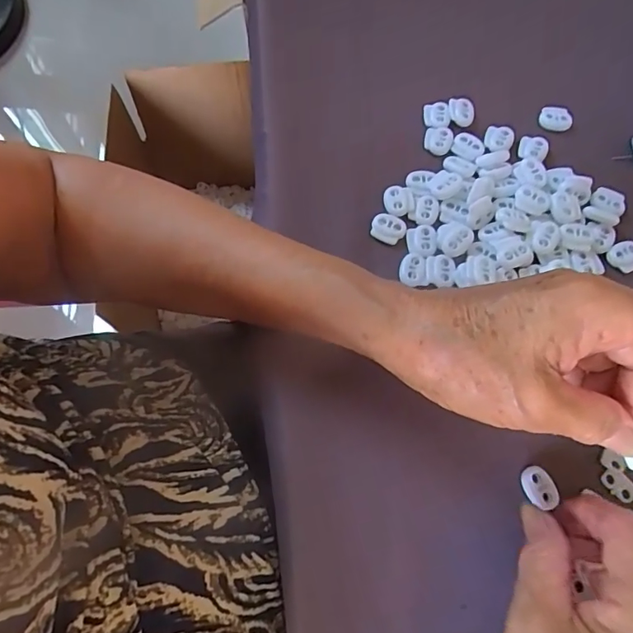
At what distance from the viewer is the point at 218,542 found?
251 mm

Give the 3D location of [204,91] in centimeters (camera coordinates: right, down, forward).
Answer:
(-16.2, -32.7, 69.5)

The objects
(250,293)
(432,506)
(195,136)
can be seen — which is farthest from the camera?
(195,136)

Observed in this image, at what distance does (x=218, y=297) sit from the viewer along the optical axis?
0.825 ft

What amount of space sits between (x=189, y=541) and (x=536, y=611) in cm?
16.0

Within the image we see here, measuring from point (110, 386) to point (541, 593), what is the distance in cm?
24.3

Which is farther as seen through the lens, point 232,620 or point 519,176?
point 519,176

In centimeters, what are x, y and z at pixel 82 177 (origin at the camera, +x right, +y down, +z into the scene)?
(-13.2, -7.8, 26.9)

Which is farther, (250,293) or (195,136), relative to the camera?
(195,136)

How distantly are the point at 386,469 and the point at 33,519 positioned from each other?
0.174 m

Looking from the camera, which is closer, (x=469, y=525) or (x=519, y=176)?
(x=469, y=525)

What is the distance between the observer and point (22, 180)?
0.243 meters

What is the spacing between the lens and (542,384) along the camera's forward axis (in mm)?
186

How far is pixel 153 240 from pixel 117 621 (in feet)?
0.571

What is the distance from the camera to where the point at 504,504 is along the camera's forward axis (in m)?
0.255

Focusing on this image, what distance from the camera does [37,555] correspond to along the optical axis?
0.166 meters

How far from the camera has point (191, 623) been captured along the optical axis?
22.9 cm

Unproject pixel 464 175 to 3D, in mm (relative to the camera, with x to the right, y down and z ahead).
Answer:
(99, -94, 322)

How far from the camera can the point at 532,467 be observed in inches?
10.19

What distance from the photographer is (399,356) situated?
7.85 inches

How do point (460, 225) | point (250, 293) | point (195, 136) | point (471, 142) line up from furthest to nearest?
point (195, 136), point (471, 142), point (460, 225), point (250, 293)

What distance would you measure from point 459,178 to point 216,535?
26.3 cm

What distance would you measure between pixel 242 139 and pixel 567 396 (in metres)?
0.685
